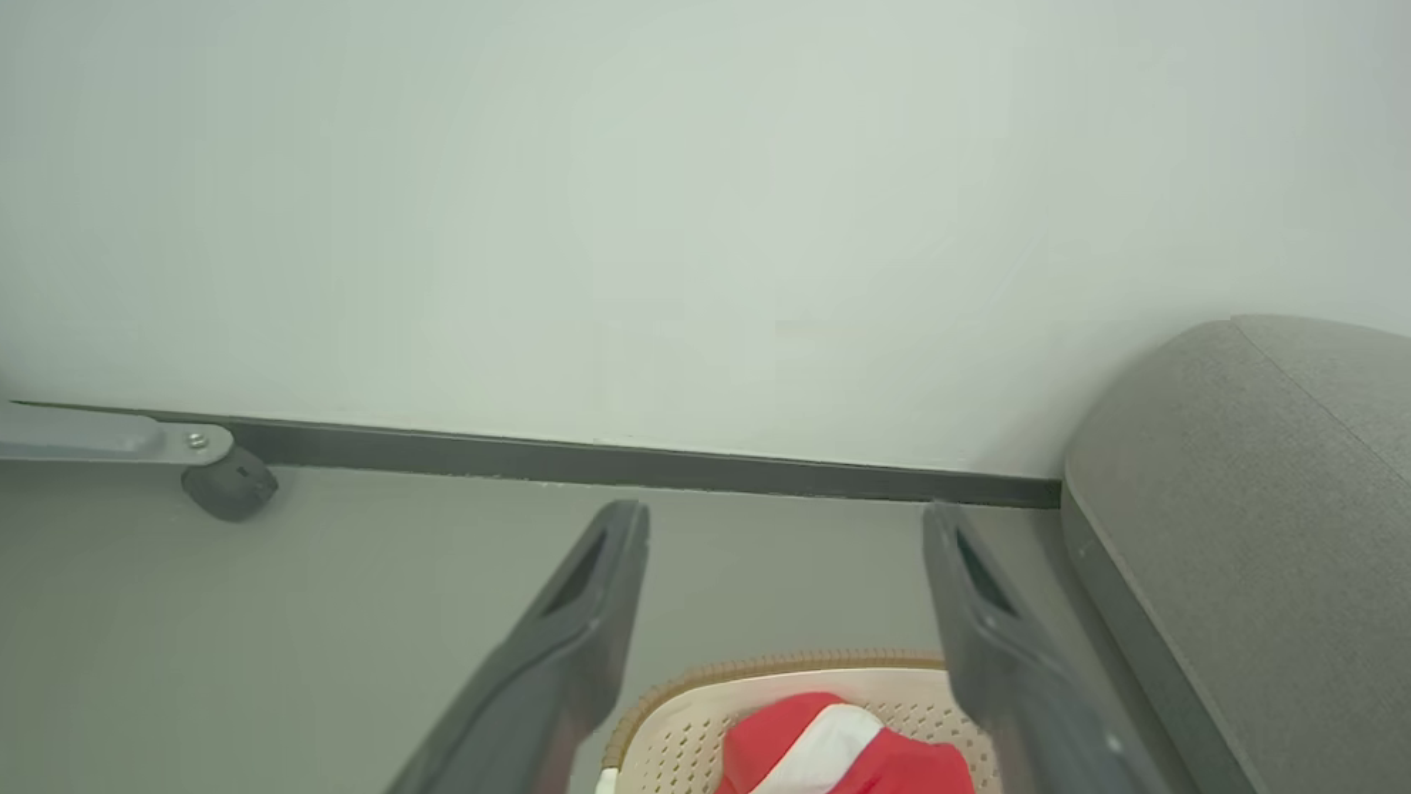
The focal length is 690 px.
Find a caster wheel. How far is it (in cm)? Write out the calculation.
Position in the image: (228, 484)
Opposite edges: (201, 507), (258, 460)
Size in the image = sqrt((258 - 201)^2 + (507 - 460)^2) = 74 px
Real size ≈ 6.1 cm
Depth = focal length * real size / size in the image = 690 * 6.1 / 74 = 56.9 cm
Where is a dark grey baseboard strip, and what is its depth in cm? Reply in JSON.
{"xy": [285, 441], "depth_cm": 59.7}
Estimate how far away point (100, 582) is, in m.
0.498
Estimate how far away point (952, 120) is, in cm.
50.4
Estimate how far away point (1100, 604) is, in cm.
69.0
